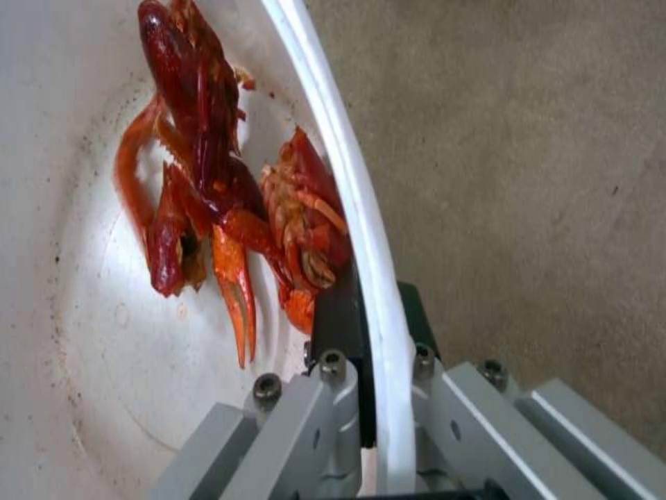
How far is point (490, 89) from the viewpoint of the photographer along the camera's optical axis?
616mm

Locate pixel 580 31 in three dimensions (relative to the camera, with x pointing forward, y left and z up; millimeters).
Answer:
(552, -413, 271)

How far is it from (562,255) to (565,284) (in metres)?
0.042

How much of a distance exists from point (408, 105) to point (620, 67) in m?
0.341

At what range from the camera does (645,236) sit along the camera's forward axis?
22.64 inches

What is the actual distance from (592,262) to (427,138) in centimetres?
34.4

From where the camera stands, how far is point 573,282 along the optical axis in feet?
2.045

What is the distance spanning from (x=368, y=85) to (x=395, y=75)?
0.056 meters

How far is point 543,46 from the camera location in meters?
0.577

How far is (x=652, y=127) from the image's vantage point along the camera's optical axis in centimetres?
54.7

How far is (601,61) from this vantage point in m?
0.551

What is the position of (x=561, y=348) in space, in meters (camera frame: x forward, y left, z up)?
(0.652, -0.450, -0.143)

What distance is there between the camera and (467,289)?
27.43 inches

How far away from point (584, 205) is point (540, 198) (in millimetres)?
71

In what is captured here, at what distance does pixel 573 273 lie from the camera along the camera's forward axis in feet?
2.037

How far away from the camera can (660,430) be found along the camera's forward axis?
0.609m

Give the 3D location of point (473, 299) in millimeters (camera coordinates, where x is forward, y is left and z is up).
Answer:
(695, -294, -77)

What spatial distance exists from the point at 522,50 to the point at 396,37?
225mm
